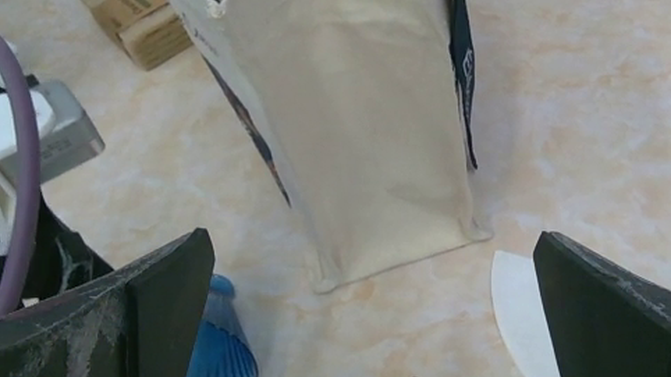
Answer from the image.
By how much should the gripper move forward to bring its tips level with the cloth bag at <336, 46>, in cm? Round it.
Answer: Estimated 18 cm.
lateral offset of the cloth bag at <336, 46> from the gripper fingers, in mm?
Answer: 25 mm left or so.
